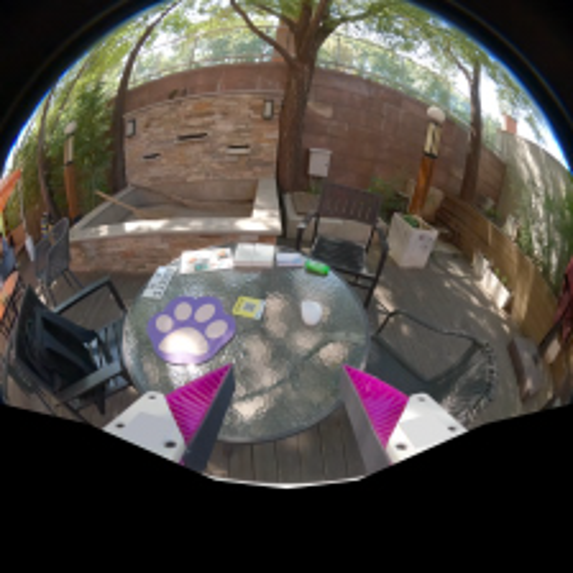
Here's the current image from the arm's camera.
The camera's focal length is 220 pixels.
Please report the distance between the lens and the point at column 315, row 313. Measure in m. Format: JSON
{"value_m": 0.65}
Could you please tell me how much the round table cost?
I can't tell what the table cost from this photo.
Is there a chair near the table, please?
Yes, there are chairs around the table.
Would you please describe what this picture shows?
A gripper with two bright pink-sided fingers faces a round glass patio table holding a purple paw-shaped mat and several small items, with dark chairs, trees and a stone wall around it.
What's the depth of the purple paw-print mat at column 190, row 323 in this frame? Measure in m. Format: JSON
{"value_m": 0.61}
